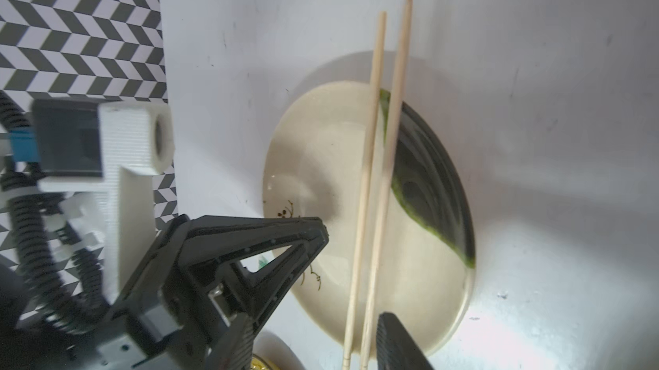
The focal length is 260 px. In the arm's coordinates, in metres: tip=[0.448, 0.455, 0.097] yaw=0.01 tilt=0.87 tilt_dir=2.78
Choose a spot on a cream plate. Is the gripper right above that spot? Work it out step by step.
Cream plate: at (316, 158)
Where the gripper would land: (402, 262)
Gap right in the picture: about -0.065 m
Gap up in the picture: about 0.046 m
Picture right, in the arm's axes = (cos(yaw), sin(yaw)) = (cos(0.01), sin(0.01)) = (1.000, 0.010)
Picture up, in the arm's axes = (-sin(yaw), cos(yaw)) = (-0.010, 1.000)
Move = gap right * picture right + gap up * picture up = -0.065 * (1.000, 0.010) + 0.046 * (-0.010, 1.000) = (-0.065, 0.045) m
New position = tip + move = (0.448, 0.455) + (-0.065, 0.045) = (0.383, 0.500) m
Length of the move = sqrt((-0.065)^2 + 0.045^2) = 0.079 m
Lined up (within 0.02 m)? 0.079 >= 0.02, so no
